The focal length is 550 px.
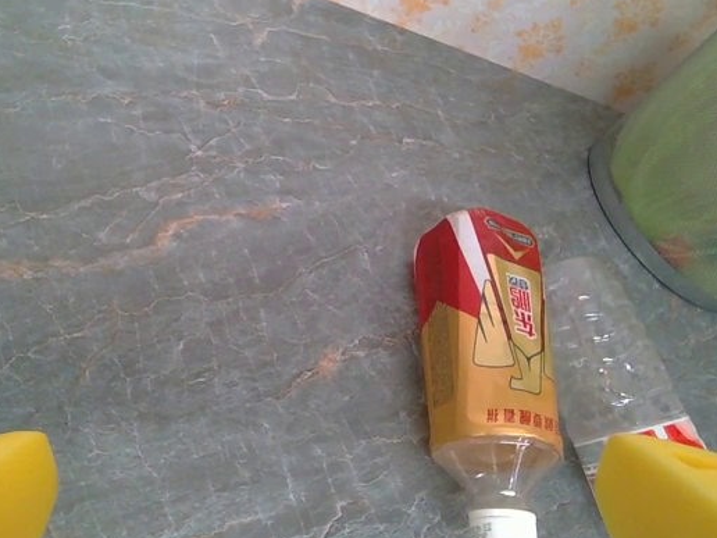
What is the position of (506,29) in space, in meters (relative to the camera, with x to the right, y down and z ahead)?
(0.145, -0.236, 0.543)

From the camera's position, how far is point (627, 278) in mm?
490

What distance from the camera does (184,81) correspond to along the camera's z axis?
35.0cm

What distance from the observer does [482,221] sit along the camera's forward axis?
325 millimetres

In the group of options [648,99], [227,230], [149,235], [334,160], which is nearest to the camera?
[149,235]

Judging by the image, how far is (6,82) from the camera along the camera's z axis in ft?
0.937

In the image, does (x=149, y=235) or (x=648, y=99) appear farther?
(x=648, y=99)

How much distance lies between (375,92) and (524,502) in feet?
1.045

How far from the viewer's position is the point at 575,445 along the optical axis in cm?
34.5

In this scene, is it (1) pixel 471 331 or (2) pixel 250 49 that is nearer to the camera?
(1) pixel 471 331

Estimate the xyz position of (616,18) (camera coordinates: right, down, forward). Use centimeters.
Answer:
(25.4, -24.8, 55.1)

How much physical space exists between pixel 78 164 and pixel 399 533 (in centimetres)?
25.5

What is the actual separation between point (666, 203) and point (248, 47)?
36.9 centimetres

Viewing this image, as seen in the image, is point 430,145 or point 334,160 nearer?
point 334,160

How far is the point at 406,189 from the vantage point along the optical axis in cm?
40.5

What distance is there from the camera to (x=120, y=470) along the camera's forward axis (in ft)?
0.742

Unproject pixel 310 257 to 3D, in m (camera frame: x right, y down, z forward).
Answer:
(-0.029, -0.007, 0.331)

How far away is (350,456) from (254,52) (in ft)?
0.957

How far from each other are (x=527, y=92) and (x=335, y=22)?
0.732 ft

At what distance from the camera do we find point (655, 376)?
33.5 cm

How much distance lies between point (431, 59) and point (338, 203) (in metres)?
0.230

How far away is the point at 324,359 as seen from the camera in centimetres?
30.2

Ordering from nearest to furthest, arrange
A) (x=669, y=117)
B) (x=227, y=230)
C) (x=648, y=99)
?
(x=227, y=230)
(x=669, y=117)
(x=648, y=99)
